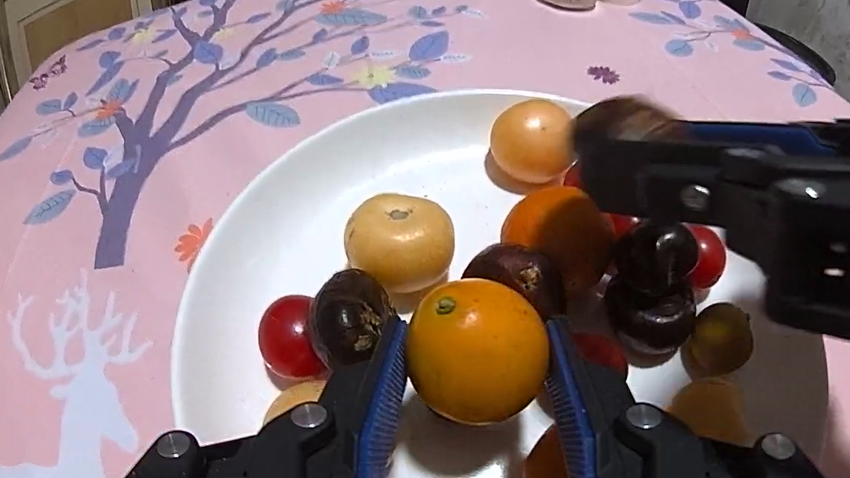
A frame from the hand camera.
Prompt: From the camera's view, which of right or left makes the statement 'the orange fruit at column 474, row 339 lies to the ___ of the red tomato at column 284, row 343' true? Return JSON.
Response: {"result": "right"}

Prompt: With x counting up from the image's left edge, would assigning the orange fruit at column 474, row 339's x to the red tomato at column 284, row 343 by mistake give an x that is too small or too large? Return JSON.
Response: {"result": "too large"}

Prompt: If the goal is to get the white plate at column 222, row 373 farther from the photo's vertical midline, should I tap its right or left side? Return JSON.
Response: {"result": "right"}

